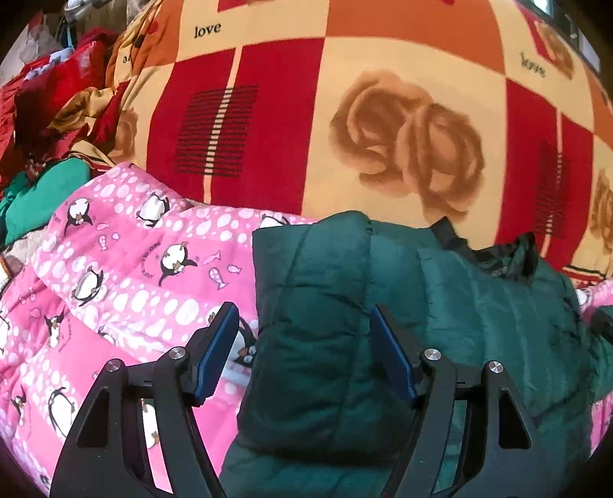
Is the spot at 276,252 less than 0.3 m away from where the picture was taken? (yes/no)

yes

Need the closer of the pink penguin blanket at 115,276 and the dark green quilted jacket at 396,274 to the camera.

The dark green quilted jacket sits closer.

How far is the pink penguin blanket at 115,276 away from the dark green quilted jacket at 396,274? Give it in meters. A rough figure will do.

About 0.28 m, straight-line.

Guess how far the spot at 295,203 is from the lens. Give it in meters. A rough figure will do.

I'd say 0.28 m.

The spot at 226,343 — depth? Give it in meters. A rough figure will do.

The spot at 226,343 sits about 0.10 m away.

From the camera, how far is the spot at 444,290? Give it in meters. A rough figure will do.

I'd say 0.16 m.

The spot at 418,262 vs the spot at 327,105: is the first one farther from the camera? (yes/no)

no

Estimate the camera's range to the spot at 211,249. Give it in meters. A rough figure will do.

0.23 m from the camera.

